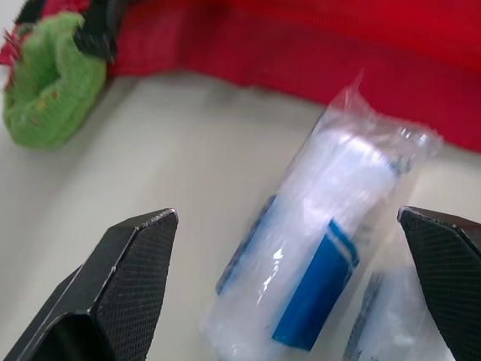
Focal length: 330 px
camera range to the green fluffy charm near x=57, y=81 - 18.6 centimeters.
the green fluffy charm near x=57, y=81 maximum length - 8.0 centimeters.
